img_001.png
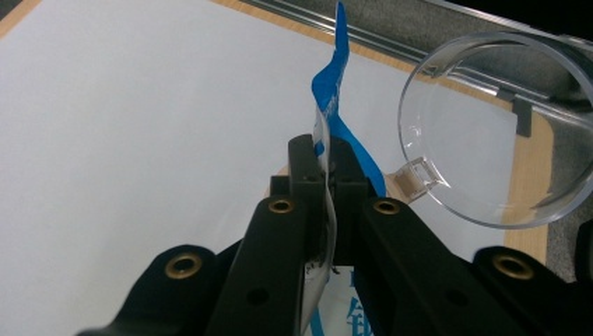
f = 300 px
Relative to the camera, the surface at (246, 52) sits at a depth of 31.2 centimeters.
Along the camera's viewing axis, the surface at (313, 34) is 33.0 centimeters out.
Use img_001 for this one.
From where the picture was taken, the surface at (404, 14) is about 119.8 centimeters away.
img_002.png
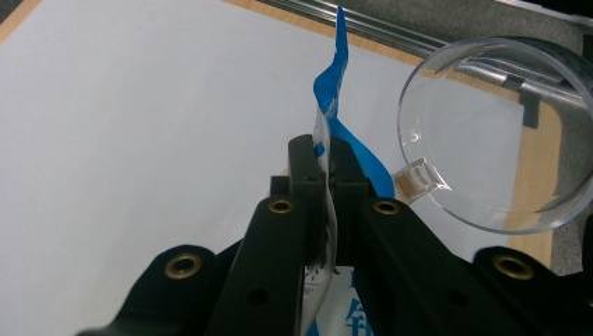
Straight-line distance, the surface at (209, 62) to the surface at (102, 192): 15.3 centimeters.
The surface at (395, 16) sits 114.4 centimeters from the camera.
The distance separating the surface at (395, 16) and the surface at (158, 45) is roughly 108.4 centimeters.
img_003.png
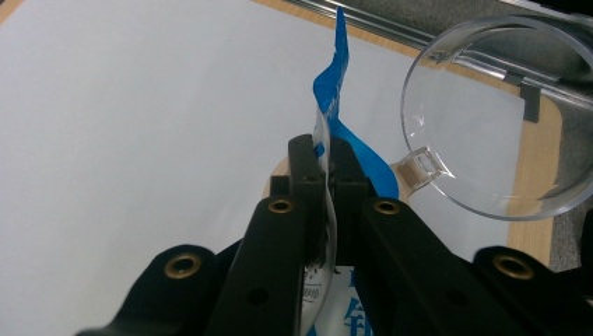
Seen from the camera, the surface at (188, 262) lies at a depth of 6.4 centimeters.
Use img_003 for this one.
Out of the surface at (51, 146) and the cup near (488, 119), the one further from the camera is the cup near (488, 119).
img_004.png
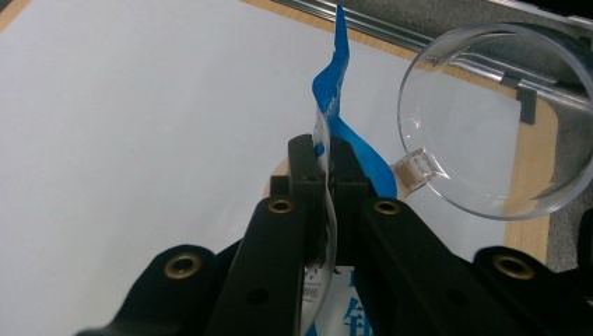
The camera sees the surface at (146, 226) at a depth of 24.2 centimeters.
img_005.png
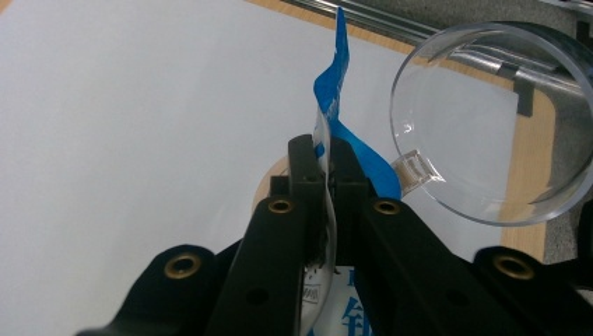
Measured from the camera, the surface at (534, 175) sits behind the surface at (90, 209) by 4.1 centimeters.
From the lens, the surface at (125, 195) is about 24.7 centimeters away.
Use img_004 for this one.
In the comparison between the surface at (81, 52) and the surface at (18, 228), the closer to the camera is the surface at (18, 228).
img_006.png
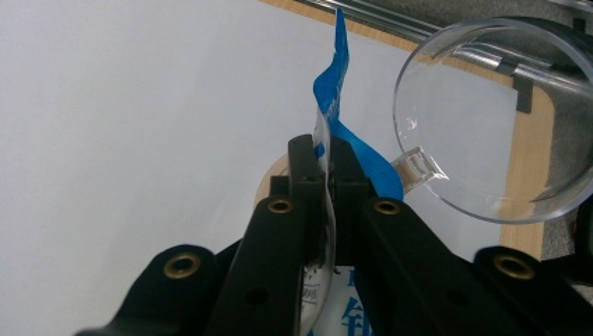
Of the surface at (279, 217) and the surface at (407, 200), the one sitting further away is the surface at (407, 200).
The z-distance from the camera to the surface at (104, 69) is 27.4 centimeters.
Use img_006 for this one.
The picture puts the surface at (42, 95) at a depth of 26.3 centimeters.
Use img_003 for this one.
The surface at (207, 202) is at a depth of 24.9 centimeters.
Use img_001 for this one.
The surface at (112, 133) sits 26.7 centimeters from the camera.
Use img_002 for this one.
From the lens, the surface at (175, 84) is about 28.9 centimeters away.
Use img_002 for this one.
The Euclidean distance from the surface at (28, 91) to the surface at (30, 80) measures 1.2 centimeters.
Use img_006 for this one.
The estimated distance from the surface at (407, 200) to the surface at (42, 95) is 33.0 centimeters.
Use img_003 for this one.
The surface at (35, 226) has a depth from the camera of 23.4 centimeters.
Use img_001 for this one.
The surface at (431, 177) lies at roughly 15.6 centimeters from the camera.
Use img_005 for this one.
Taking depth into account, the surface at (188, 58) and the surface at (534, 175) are 34.7 centimeters apart.
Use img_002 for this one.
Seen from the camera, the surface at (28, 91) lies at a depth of 27.7 centimeters.
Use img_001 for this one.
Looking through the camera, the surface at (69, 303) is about 21.7 centimeters away.
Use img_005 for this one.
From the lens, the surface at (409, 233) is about 7.0 centimeters away.
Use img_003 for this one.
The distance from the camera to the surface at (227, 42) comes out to 30.1 centimeters.
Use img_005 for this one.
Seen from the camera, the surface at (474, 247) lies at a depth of 25.3 centimeters.
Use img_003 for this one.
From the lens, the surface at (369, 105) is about 28.8 centimeters away.
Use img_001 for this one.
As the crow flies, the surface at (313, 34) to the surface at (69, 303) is 32.5 centimeters.
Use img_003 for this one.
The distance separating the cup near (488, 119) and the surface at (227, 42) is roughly 26.8 centimeters.
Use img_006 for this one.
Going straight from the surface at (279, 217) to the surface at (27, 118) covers 29.3 centimeters.
